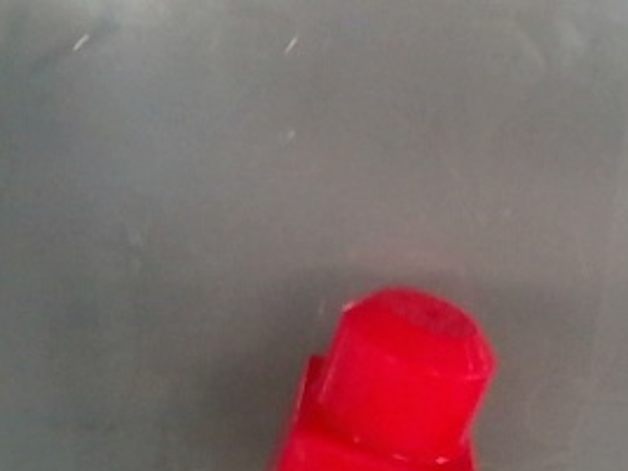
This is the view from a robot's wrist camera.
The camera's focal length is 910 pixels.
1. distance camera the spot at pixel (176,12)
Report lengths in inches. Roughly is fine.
6 in.
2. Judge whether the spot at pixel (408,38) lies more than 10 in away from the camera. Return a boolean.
False
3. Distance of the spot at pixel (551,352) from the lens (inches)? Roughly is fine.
7 in.
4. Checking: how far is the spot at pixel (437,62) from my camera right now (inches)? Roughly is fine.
6 in.
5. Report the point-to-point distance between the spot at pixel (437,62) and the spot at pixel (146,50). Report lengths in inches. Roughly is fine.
2 in.
